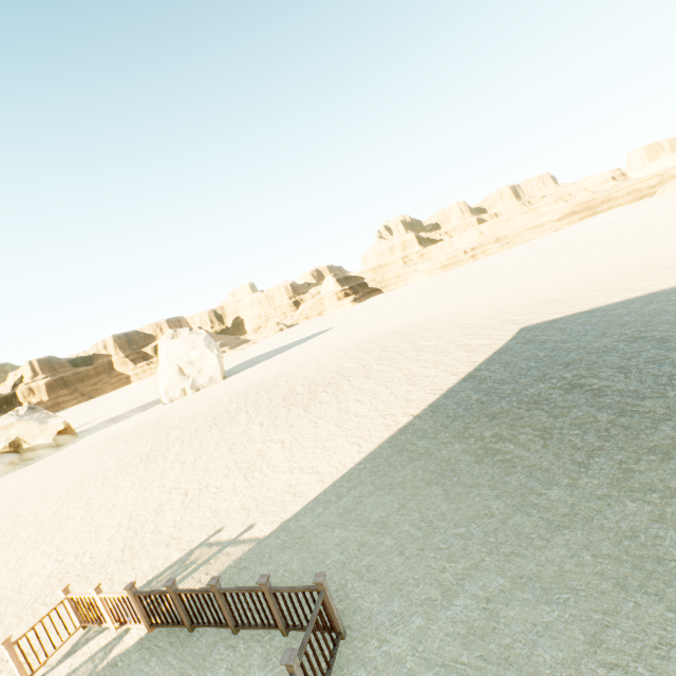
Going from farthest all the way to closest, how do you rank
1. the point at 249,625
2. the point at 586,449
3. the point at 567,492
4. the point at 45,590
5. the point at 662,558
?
the point at 45,590
the point at 586,449
the point at 567,492
the point at 249,625
the point at 662,558

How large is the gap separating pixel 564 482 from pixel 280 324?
72.7m

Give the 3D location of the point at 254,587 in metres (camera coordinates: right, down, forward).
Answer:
(-1.32, 3.94, 5.33)

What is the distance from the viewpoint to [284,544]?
24.2ft

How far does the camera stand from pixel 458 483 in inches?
288

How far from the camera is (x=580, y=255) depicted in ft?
108

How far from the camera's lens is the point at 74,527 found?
40.6 feet

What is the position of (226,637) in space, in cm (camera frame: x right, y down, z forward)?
(-186, 501, 565)

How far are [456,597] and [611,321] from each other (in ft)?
42.7

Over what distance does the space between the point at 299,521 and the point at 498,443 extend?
202 inches

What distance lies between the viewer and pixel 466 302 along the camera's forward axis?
29.8m

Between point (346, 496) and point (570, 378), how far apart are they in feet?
24.3

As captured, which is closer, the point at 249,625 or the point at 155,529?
the point at 249,625

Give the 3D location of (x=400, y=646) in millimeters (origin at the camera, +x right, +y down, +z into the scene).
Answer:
(847, 4163, 4555)

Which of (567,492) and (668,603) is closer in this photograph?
(668,603)

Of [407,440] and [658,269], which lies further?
[658,269]

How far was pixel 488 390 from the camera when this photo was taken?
36.8 feet

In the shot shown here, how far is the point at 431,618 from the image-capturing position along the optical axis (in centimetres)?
477

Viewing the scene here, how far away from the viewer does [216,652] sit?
546cm

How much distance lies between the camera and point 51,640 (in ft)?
21.5

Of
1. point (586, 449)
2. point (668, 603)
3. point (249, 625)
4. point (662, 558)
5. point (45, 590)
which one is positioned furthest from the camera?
point (45, 590)

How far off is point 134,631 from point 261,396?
52.7ft

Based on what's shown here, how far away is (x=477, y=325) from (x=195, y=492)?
1689 cm
